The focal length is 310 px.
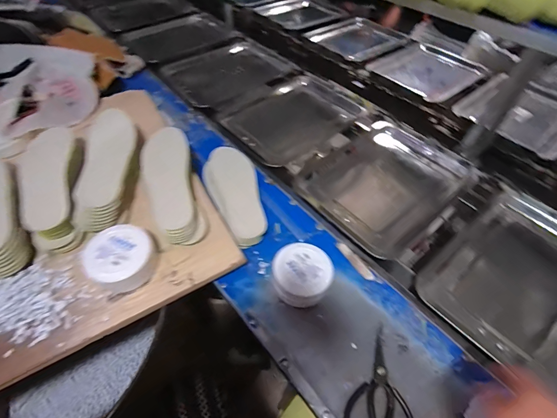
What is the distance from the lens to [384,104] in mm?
983

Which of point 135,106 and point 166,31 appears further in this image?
point 166,31

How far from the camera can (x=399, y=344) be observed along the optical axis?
514 mm

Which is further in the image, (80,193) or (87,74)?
(87,74)

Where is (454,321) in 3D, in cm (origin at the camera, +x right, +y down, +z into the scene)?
(29.0, 18.4, 50.5)

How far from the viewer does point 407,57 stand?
1.097 m

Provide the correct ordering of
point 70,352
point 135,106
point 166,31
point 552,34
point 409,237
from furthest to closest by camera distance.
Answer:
point 166,31, point 135,106, point 409,237, point 70,352, point 552,34

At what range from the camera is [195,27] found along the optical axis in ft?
3.865

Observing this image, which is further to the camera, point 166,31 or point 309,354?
point 166,31

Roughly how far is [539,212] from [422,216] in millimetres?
232

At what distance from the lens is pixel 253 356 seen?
3.325ft

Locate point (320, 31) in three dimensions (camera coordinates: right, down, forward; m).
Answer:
(0.168, -0.716, 1.231)

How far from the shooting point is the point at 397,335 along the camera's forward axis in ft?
1.708

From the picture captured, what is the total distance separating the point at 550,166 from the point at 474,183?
21.6 centimetres

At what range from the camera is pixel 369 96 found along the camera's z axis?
1023 mm

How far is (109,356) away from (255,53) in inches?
41.74

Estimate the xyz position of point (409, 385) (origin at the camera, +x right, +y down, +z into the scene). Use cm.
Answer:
(20.4, 27.5, 47.9)

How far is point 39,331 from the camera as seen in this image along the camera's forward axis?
458 mm

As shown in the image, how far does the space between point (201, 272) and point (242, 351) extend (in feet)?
1.977

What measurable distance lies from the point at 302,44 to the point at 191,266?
950mm

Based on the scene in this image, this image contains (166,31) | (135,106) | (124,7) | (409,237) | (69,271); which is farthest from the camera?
(124,7)

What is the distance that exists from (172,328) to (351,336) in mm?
641

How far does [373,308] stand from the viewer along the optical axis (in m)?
0.546
